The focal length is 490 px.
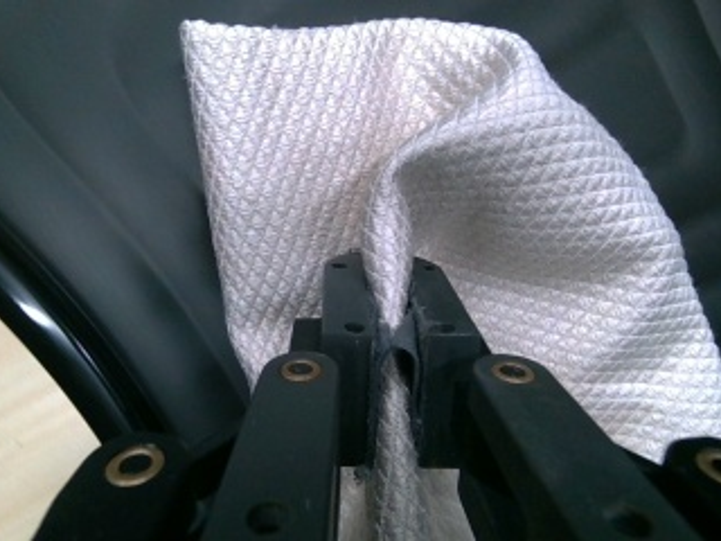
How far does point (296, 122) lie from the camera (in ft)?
0.44

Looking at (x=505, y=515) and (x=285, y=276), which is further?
(x=285, y=276)

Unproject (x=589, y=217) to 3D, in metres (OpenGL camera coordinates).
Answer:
(0.054, 0.012, -0.117)

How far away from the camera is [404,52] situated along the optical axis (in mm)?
129

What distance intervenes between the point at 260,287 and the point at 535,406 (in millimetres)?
89

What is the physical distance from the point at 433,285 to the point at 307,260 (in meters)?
0.05

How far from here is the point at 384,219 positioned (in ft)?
0.33

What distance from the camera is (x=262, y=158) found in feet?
0.44

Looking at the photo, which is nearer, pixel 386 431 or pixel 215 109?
pixel 386 431

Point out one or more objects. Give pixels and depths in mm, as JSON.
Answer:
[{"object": "cloth", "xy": [447, 179], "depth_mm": 113}]

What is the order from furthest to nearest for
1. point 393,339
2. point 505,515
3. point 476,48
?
1. point 476,48
2. point 393,339
3. point 505,515

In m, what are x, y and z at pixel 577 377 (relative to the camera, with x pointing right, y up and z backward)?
(0.057, -0.028, -0.132)

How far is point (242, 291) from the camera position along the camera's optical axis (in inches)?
5.44

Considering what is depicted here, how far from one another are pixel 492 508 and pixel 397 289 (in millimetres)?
42

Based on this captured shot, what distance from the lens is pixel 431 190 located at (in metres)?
0.12

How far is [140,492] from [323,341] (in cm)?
3.7

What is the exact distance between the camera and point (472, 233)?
0.432ft

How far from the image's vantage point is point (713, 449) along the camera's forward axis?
62mm
